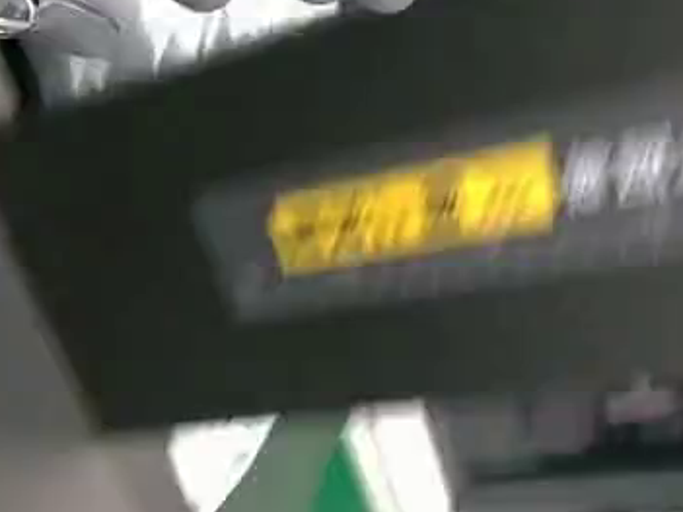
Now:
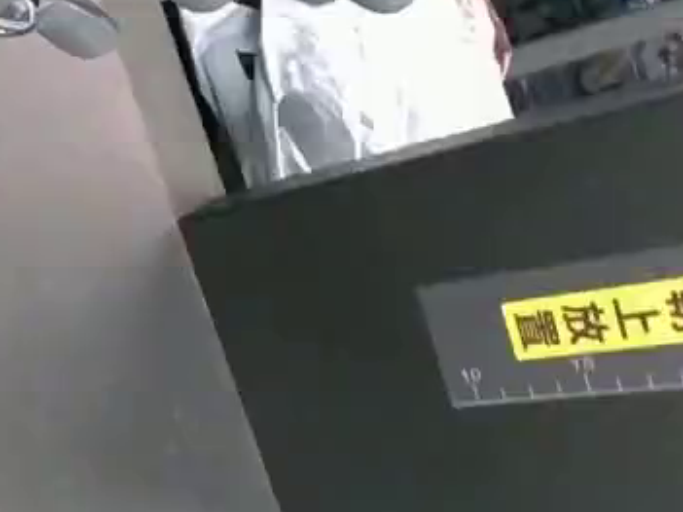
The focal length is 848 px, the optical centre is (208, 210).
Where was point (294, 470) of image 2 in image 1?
[99, 382]
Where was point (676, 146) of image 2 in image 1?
[416, 43]
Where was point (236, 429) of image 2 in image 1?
[37, 347]
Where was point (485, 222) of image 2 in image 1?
[248, 128]
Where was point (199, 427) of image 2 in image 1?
out of view
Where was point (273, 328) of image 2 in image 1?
[63, 244]
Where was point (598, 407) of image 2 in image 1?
[365, 304]
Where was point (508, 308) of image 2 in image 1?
[277, 212]
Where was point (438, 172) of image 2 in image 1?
[200, 78]
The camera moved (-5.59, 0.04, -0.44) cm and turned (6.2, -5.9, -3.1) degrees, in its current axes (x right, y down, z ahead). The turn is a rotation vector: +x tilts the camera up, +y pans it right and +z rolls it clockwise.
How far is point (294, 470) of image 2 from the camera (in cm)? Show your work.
Same point in image 1: (99, 382)
Lens distortion: small
With the camera's turn undone = (99, 382) rotated by (-6.2, 5.9, 3.1) degrees = (173, 474)
Disparity in x = 173 - 294 = -121 px
Pixels from centre = 173 - 208 = -35 px
Depth = (focal length × move right - pixels from centre × move ahead) / disparity = (848 × (-5.59) - (-35) × (-0.44)) / (-121) = (-4740.32 - 15.4) / (-121) = -4755.72 / (-121) = 39.3 cm
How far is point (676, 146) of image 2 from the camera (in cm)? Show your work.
Same point in image 1: (416, 43)
Lens distortion: small
With the camera's turn undone = (416, 43) rotated by (-6.2, 5.9, 3.1) degrees = (514, 147)
Disparity in x = 514 - 676 = -162 px
Pixels from centre = 514 - 208 = 306 px
Depth = (focal length × move right - pixels from centre × move ahead) / disparity = (848 × (-5.59) - 306 × (-0.44)) / (-162) = (-4740.32 - (-134.64)) / (-162) = -4605.68 / (-162) = 28.4 cm
